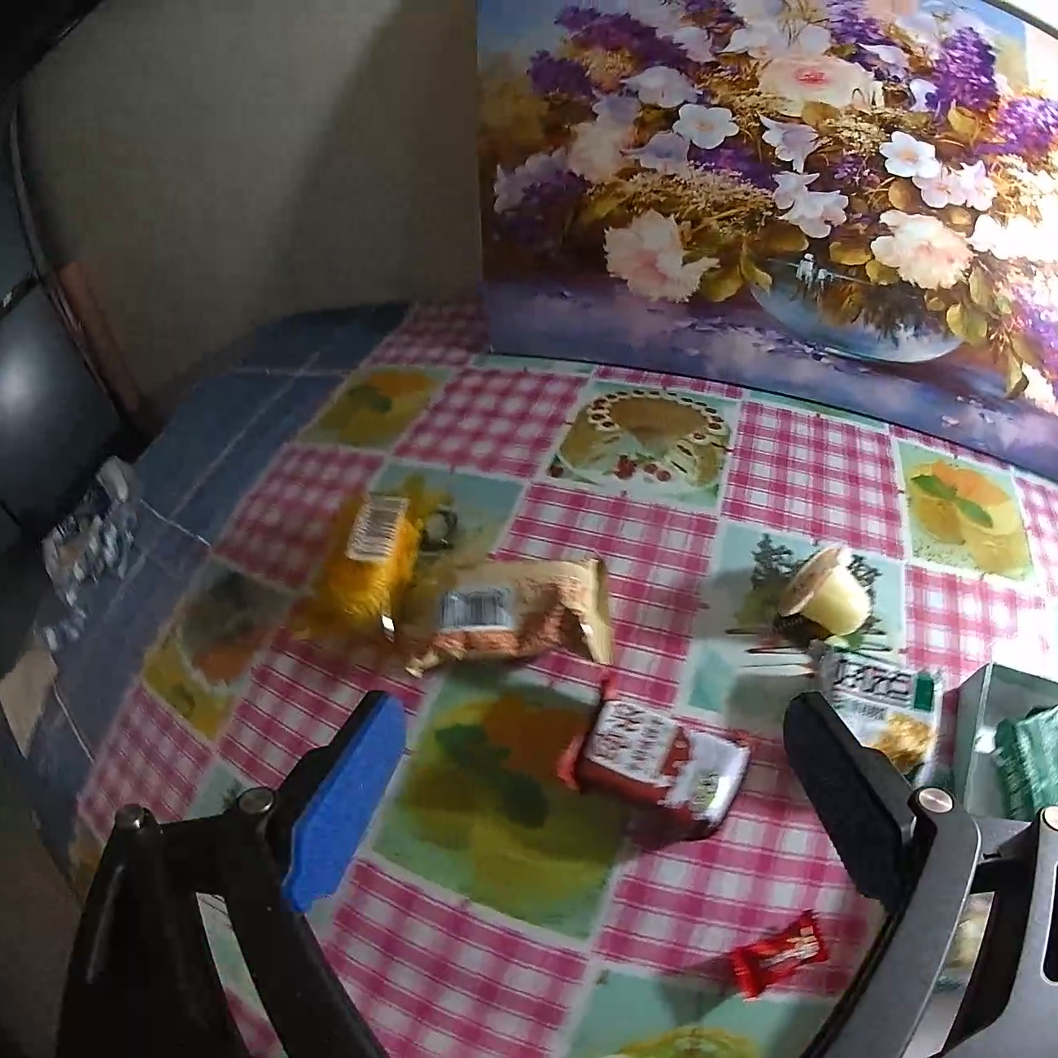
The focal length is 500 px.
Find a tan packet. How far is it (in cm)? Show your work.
Pixel: (496, 611)
Edge pixels: (410, 621), (608, 608)
Apparent size = √((608 − 410)² + (621 − 608)²) = 198 px
Real size ≈ 9.8 cm
Depth = focal length × real size / apparent size = 500 × 9.8 / 198 = 24.7 cm
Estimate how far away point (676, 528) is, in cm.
29.1
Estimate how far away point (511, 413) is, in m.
0.366
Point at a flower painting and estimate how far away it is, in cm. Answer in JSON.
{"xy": [876, 207], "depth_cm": 23.7}
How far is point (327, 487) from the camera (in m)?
0.342
